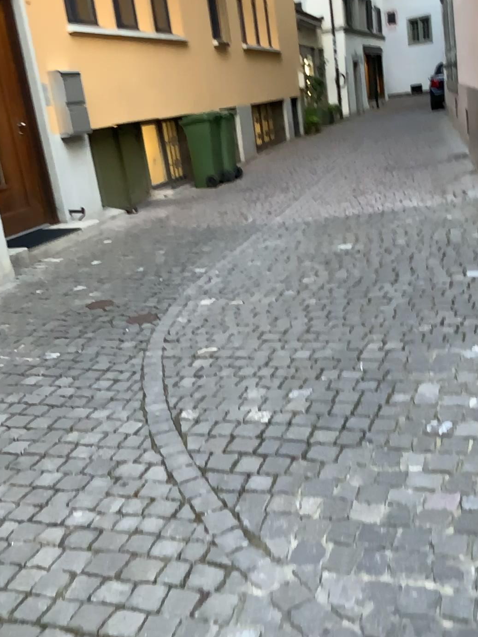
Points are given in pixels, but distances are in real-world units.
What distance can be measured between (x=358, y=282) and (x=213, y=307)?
3.05 ft

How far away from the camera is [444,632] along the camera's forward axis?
180cm

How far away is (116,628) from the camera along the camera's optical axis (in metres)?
1.96

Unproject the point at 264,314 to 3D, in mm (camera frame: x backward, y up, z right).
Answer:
(-4307, 25, 153)

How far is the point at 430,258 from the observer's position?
487cm

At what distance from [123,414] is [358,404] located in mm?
1038

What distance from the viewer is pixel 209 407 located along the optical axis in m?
3.22

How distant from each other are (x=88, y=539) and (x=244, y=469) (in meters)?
0.61

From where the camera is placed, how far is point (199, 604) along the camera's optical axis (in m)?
2.02

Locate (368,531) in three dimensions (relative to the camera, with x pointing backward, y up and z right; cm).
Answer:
(-222, -64, 39)

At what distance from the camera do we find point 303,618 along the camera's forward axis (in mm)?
1917

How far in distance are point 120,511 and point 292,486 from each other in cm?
59

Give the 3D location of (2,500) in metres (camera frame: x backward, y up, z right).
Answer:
(-2.67, -0.65, -0.85)

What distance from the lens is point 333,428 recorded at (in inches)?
113

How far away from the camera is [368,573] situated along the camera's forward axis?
6.71 feet

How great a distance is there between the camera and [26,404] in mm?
3514
